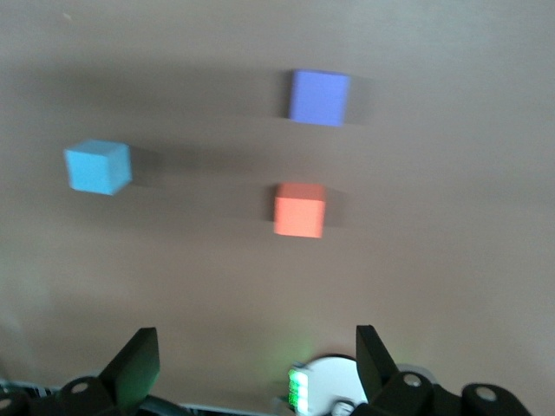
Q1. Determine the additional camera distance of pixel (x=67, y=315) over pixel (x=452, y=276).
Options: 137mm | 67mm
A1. 137mm

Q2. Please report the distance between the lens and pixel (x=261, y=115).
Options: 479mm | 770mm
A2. 479mm

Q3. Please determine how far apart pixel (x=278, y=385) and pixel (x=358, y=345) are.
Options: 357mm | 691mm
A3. 691mm

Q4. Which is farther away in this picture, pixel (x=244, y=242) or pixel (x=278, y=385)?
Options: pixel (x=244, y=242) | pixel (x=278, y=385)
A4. pixel (x=278, y=385)

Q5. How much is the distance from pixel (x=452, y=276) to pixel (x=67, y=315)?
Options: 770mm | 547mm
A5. 770mm

